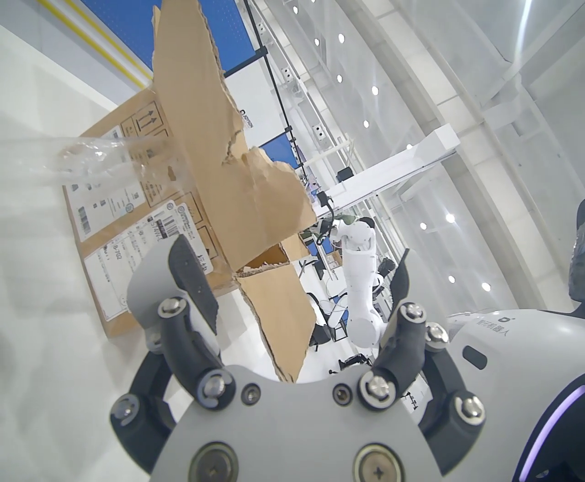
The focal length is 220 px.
Q1. What's the camera's distance to the spot at (253, 135)?
A. 3.09 m
B. 1.89 m
A1. A

Q2. The spot at (281, 226) is how far from the spot at (240, 63)?
A. 2.61 m
B. 1.39 m
A2. A

Q3. What's the camera depth reading for the spot at (281, 226)?
A. 0.16 m
B. 0.34 m
C. 0.73 m
D. 0.07 m
A3. A

Q4. What depth does the camera see the spot at (410, 320) at?
A. 0.08 m
B. 0.21 m
C. 0.13 m
D. 0.35 m
A4. A

